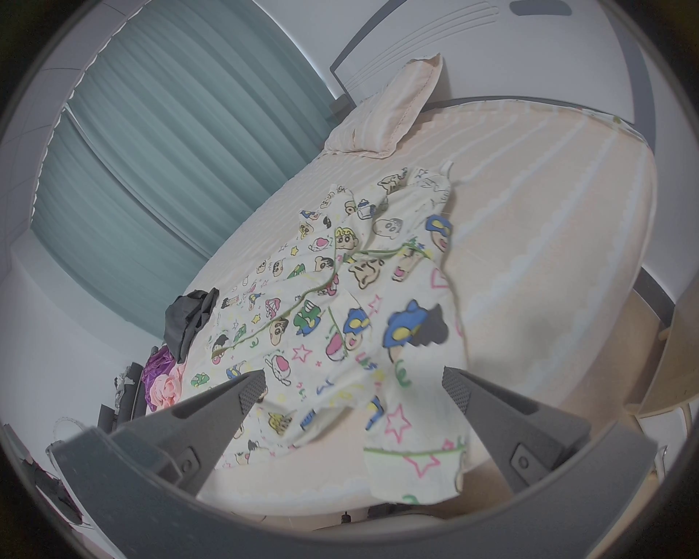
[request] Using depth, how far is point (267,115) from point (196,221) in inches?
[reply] 41.3
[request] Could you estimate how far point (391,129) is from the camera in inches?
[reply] 18.0
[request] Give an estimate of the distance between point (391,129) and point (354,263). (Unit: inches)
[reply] 19.5
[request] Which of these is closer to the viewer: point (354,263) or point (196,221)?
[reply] point (354,263)
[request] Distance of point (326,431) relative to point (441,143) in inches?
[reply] 22.2
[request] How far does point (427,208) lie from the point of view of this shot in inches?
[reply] 8.6
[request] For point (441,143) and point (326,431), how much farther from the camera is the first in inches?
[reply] 8.1
